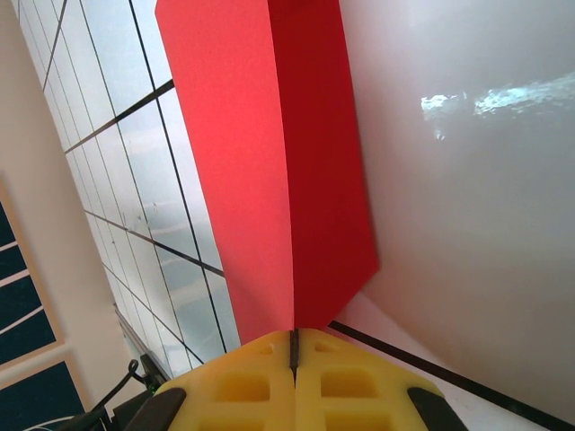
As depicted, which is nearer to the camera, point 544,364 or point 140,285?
point 544,364

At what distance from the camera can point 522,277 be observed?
0.069 m

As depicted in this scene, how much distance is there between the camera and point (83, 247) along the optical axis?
25.72 inches

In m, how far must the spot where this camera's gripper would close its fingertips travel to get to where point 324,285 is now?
0.019

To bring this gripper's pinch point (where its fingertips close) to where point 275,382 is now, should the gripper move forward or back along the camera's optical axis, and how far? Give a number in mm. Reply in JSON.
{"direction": "back", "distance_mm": 27}

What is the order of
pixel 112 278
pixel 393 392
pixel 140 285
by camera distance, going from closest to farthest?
pixel 393 392, pixel 140 285, pixel 112 278

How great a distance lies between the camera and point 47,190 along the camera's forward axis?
61.1cm

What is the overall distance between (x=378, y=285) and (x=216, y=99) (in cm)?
7.2

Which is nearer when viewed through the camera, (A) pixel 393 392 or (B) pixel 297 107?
(A) pixel 393 392

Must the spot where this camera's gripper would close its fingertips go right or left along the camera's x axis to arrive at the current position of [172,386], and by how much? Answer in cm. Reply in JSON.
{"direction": "left", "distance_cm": 2.3}

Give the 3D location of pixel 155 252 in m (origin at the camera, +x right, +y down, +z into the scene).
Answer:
(-0.110, 0.028, 0.298)

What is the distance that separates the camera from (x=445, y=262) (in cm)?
8.2

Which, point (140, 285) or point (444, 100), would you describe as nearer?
point (444, 100)

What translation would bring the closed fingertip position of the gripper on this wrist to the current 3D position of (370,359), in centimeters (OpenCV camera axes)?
(1.5, -0.6, -2.0)

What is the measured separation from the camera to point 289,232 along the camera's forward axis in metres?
0.089

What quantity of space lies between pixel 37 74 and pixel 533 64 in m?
0.725

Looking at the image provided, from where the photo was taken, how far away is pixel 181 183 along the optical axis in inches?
7.94

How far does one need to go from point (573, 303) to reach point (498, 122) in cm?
3.5

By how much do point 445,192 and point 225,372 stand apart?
2.33 inches

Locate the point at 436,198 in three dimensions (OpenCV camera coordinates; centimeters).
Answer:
(3.3, -0.5, 7.9)

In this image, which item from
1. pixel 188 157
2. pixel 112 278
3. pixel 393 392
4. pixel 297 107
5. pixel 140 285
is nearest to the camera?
pixel 393 392

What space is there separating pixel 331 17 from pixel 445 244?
58 millimetres

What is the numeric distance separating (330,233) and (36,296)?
2.356 feet

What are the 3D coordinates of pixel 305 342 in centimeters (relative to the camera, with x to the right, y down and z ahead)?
(0.4, 2.8, 8.1)

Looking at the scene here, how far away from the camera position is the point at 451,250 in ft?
0.262

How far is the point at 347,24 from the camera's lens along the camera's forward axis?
8.3cm

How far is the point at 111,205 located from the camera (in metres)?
0.390
